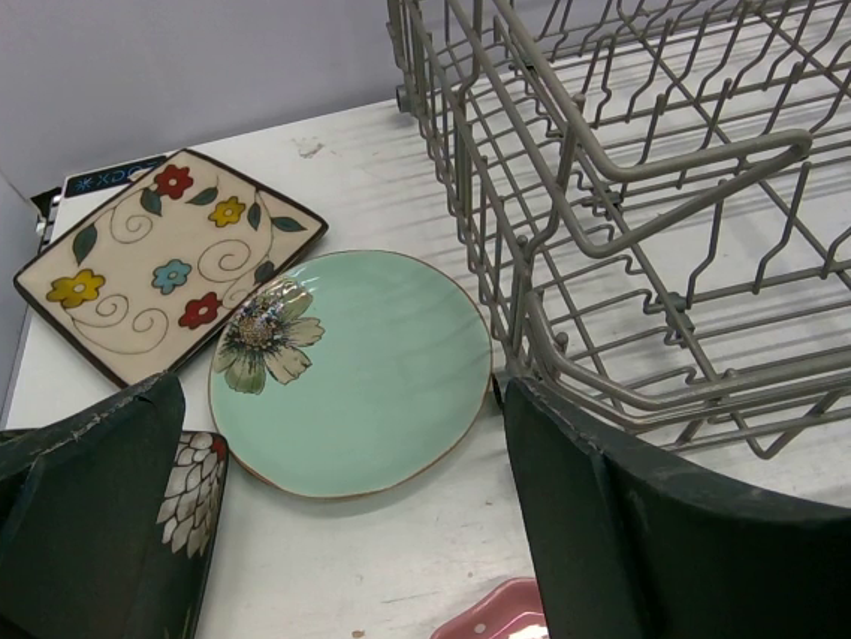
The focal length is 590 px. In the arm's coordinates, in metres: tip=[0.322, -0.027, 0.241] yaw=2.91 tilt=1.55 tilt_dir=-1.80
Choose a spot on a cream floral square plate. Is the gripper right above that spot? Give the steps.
Cream floral square plate: at (141, 283)
Where the gripper would land: (412, 603)
Offset right in the image ≈ -0.222 m
Offset up in the image ≈ 0.257 m
Image right, in the arm's axes = (cos(yaw), sin(yaw)) = (cos(2.91), sin(2.91)) = (-0.973, 0.230)
Image up, in the arm's axes = (-sin(yaw), cos(yaw)) = (-0.230, -0.973)
Move = offset right * image right + offset up * image up = -0.222 * (-0.973, 0.230) + 0.257 * (-0.230, -0.973) = (0.157, -0.301) m
Goal = tip + move = (0.322, -0.027) + (0.157, -0.301) = (0.479, -0.328) m
Length of the move = sqrt(0.157^2 + (-0.301)^2) = 0.339 m
Lined up (within 0.02 m)? 0.339 >= 0.02, so no
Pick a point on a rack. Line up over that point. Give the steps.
Rack: at (687, 340)
Where the gripper would land: (412, 603)
Offset right in the image ≈ 0.185 m
Offset up in the image ≈ 0.144 m
Image right, in the arm's axes = (cos(yaw), sin(yaw)) = (cos(2.91), sin(2.91)) = (-0.973, 0.230)
Image up, in the arm's axes = (-sin(yaw), cos(yaw)) = (-0.230, -0.973)
Move = offset right * image right + offset up * image up = 0.185 * (-0.973, 0.230) + 0.144 * (-0.230, -0.973) = (-0.213, -0.098) m
Goal = tip + move = (0.322, -0.027) + (-0.213, -0.098) = (0.109, -0.125) m
Length of the move = sqrt((-0.213)^2 + (-0.098)^2) = 0.234 m
Lined up already (within 0.02 m)? 0.234 >= 0.02, so no
